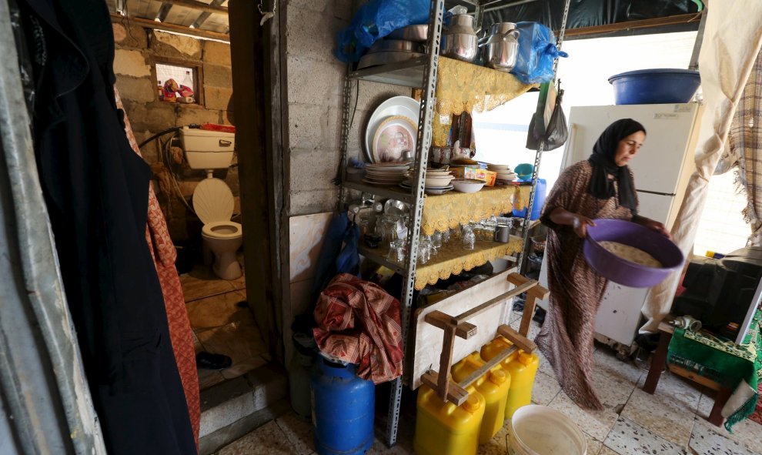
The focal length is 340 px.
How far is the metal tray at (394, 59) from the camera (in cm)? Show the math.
Opposite edges: (357, 66), (423, 54)
Actual span ≈ 25.5 cm
Apparent span = √((423 - 357)² + (66 - 54)²) = 67 px
Depth = focal length · actual span / apparent span = 340 · 25.5 / 67 = 129.4 cm
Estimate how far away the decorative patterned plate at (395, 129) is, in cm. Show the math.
Opposite edges: (392, 96), (392, 160)
Actual span ≈ 32.2 cm
Apparent span = 160 - 96 = 64 px
Depth = focal length · actual span / apparent span = 340 · 32.2 / 64 = 171.1 cm
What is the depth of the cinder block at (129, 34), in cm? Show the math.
Opposite edges: (113, 33), (151, 37)
Actual span ≈ 32.1 cm
Apparent span = √((151 - 113)² + (37 - 33)²) = 38 px
Depth = focal length · actual span / apparent span = 340 · 32.1 / 38 = 287.2 cm
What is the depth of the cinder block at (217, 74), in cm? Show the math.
Opposite edges: (203, 76), (231, 76)
Actual span ≈ 27.9 cm
Apparent span = 231 - 203 = 28 px
Depth = focal length · actual span / apparent span = 340 · 27.9 / 28 = 338.8 cm
